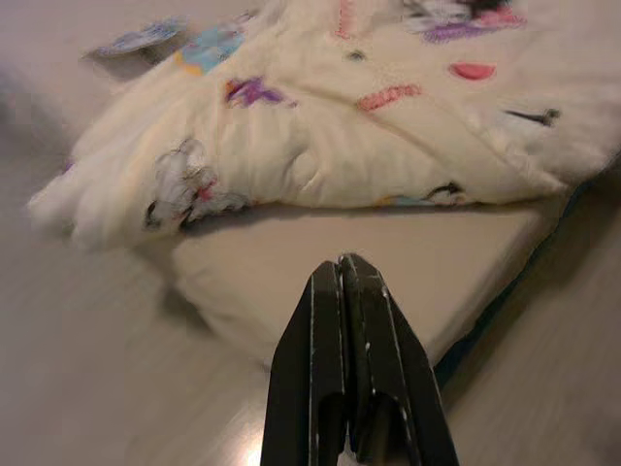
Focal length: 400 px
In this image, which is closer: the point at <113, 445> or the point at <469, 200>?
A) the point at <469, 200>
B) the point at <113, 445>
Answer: A) the point at <469, 200>
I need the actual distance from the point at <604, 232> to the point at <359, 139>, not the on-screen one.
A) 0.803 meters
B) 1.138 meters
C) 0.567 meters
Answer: A) 0.803 meters
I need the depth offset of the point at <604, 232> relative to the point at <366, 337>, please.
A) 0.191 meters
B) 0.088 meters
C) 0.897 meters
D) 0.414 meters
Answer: C) 0.897 meters
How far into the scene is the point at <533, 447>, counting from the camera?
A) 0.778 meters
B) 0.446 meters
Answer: A) 0.778 meters
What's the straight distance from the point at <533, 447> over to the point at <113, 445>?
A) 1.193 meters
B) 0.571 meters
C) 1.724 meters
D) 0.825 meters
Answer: D) 0.825 meters
